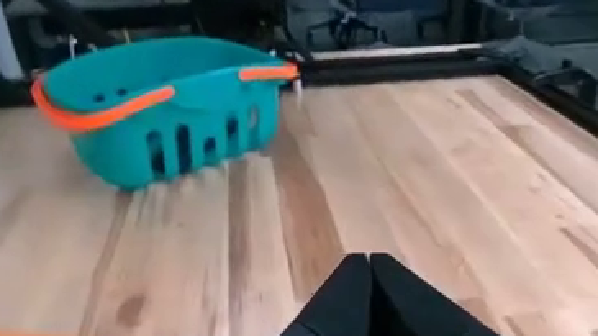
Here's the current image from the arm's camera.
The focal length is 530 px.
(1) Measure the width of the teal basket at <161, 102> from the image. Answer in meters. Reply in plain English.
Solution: I'd put it at 0.219m.
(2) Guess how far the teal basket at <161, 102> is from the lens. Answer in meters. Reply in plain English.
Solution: Approximately 0.456m.
